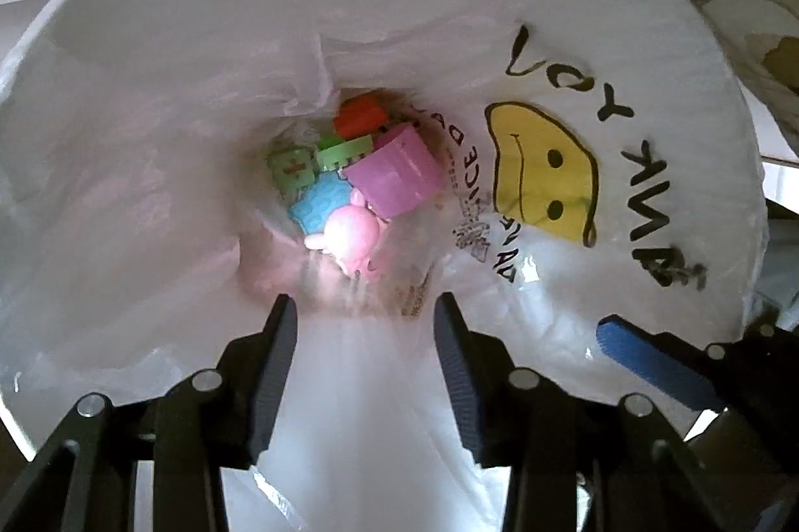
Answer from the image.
Where in the image can you see the yellow smiley? Don't guess: give "absent" if it isn't shown.
(541,175)

At which pixel can you see a red block, and how far away, in centimeters? Don't guess: give "absent" if it isn't shown.
(363,114), 28.7 cm

At which pixel can you see a pink round toy, and how far away, in centimeters? Don't guess: give "absent" if it isn't shown.
(350,233), 32.3 cm

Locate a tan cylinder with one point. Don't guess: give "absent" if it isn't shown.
absent

